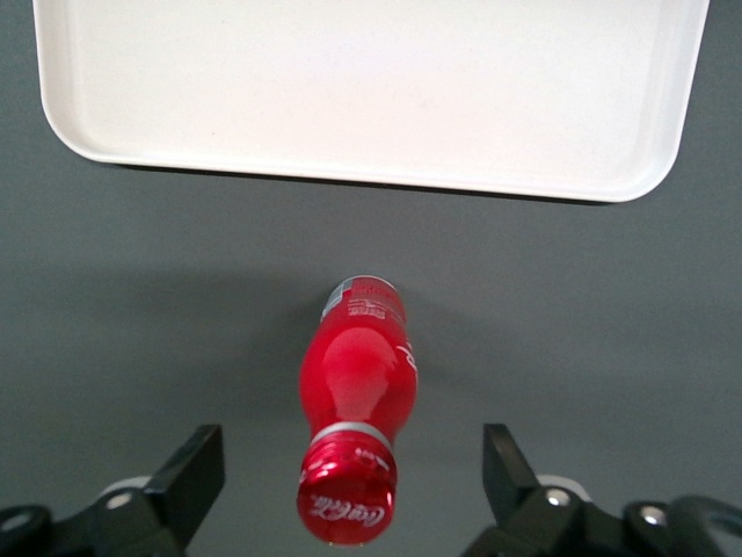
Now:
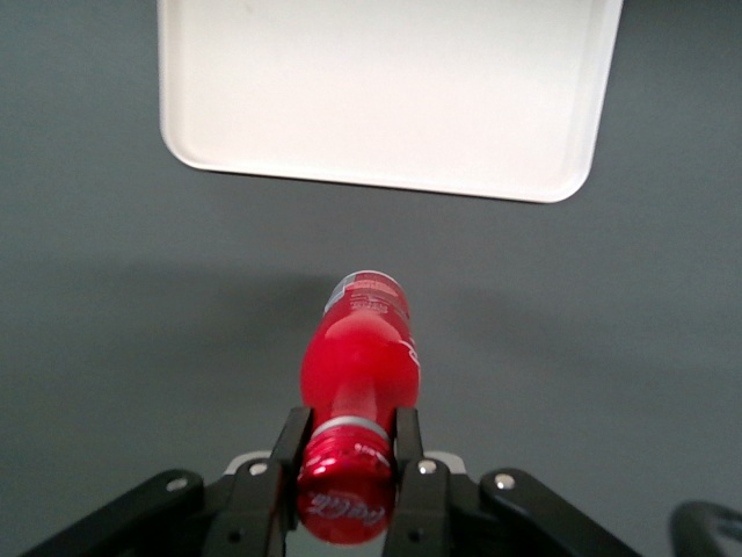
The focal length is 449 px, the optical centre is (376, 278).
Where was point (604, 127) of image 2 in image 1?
[697, 90]
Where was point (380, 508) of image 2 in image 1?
moved
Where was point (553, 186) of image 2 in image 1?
[622, 179]
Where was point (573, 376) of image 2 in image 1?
[648, 449]
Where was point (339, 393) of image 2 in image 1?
moved
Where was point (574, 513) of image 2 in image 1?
on the gripper
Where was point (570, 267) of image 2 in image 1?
[646, 296]
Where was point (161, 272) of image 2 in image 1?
[55, 312]
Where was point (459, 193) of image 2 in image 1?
[484, 191]
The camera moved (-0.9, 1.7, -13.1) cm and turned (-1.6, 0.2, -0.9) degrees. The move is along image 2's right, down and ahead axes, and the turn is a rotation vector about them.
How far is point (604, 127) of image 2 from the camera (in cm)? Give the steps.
Same point in image 1: (697, 90)
Lens distortion: small
Without the rotation = (697, 90) rotated by (1.6, -0.2, 0.9) degrees = (702, 81)
Disparity in x = 702 - 604 = 98 px
Pixels from centre = 702 - 376 = 326 px
Depth = (focal length * move right - pixels from centre * move ahead) / disparity = (449 * (-0.9) - 326 * (-13.1)) / 98 = (-404.1 - (-4270.6)) / 98 = 3866.5 / 98 = 39.5 cm
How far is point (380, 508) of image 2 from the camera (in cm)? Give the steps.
Same point in image 1: it moved, so can't triangulate
Depth by eye ≈ 11.6 cm
